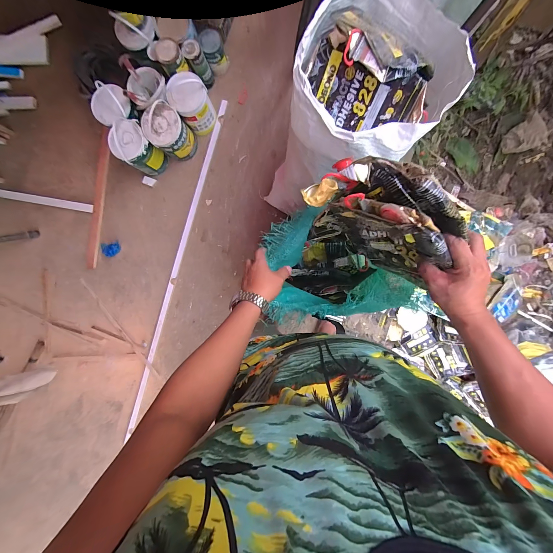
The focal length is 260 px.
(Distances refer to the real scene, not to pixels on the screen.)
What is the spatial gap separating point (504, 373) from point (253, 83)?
156.5cm

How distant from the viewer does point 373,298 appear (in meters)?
0.569

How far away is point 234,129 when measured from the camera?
1.333 metres

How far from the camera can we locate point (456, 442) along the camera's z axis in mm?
195

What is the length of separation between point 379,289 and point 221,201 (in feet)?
3.370

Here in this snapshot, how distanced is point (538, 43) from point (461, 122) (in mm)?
430

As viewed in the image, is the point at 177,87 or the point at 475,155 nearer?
the point at 177,87

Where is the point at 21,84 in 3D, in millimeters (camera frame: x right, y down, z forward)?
(-1482, -1116, 1489)

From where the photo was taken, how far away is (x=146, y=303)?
1419 mm

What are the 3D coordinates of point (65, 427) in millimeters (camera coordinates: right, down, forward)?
(-1275, 912, 1543)

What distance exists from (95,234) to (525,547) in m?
1.713

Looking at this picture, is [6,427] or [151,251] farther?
[6,427]

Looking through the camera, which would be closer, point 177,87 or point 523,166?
point 177,87

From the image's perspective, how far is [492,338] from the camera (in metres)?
0.373

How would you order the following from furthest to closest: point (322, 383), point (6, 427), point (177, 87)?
1. point (6, 427)
2. point (177, 87)
3. point (322, 383)

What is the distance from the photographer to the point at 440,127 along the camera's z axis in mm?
1295

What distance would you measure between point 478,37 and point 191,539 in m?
1.557

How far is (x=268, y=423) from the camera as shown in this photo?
198 millimetres

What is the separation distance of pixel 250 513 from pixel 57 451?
76.86 inches

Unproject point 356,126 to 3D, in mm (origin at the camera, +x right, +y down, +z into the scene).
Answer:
(191, -358, 611)

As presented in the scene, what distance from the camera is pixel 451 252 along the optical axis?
386 mm

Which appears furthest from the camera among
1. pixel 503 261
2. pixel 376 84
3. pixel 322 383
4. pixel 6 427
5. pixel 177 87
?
pixel 6 427

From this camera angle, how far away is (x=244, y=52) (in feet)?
4.362
